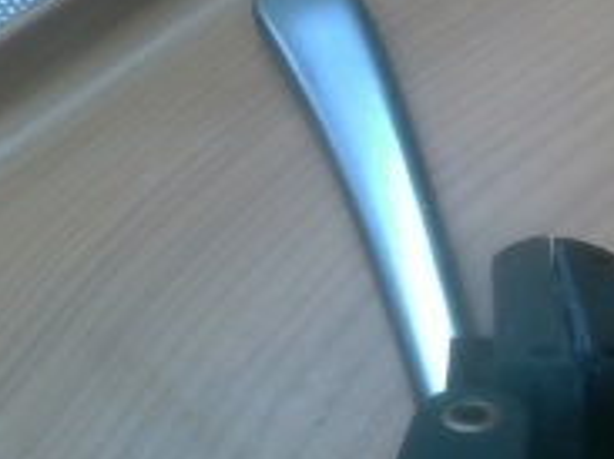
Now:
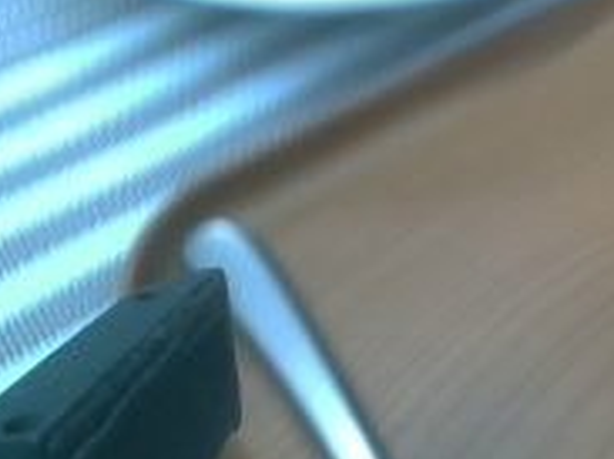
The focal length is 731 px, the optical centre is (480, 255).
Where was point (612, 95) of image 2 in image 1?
out of view
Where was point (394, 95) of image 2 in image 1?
out of view
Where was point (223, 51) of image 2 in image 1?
out of view
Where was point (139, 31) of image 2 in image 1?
out of view
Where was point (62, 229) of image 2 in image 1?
out of view
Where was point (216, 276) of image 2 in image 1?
on the gripper
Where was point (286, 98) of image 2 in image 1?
out of view
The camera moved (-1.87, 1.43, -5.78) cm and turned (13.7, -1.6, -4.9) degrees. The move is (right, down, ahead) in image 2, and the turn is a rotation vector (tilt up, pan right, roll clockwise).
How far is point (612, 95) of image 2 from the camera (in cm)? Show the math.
Same point in image 1: out of view, so can't triangulate
Depth ~ 20.9 cm
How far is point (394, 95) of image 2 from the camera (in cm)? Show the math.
Same point in image 1: out of view, so can't triangulate
Depth ~ 19.8 cm
